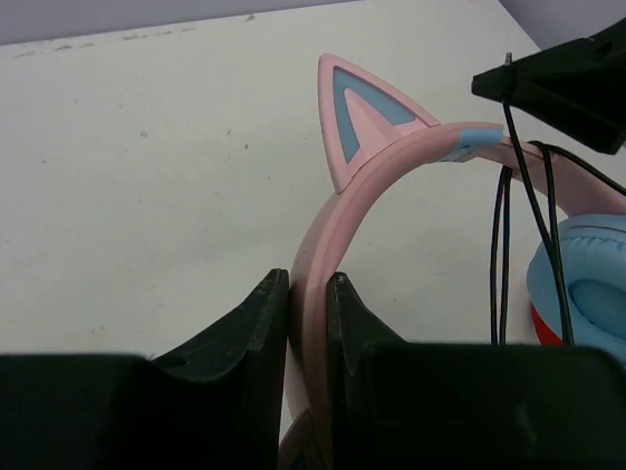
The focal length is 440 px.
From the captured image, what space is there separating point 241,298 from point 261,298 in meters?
0.30

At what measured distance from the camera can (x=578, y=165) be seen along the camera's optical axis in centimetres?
19.1

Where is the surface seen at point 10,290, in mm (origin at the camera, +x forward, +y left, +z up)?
(368, 253, -47)

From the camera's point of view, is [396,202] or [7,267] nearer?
[7,267]

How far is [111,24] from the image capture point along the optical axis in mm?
510

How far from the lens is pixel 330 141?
0.15 m

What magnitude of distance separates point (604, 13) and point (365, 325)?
2.452 feet

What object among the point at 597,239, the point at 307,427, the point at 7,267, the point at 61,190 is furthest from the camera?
the point at 61,190

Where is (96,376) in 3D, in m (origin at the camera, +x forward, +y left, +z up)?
(0.034, 0.017, -0.011)

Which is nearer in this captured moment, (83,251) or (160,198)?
(83,251)

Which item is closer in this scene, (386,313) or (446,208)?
(386,313)

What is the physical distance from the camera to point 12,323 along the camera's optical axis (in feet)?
1.17

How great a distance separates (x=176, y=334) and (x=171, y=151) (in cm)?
19.4

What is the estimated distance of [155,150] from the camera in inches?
18.01

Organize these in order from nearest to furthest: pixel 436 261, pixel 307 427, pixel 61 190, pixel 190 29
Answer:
pixel 307 427 < pixel 61 190 < pixel 436 261 < pixel 190 29

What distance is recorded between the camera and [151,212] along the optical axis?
1.397 feet

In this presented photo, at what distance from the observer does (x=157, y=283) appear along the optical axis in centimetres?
39.7

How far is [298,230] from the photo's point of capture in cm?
45.0

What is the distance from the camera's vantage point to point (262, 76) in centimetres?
53.5

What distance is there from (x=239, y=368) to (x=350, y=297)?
0.05 metres

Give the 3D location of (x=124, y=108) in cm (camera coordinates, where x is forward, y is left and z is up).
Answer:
(47.2, 20.3, 13.6)

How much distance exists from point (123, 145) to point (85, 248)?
0.12m

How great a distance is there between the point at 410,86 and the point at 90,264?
444mm
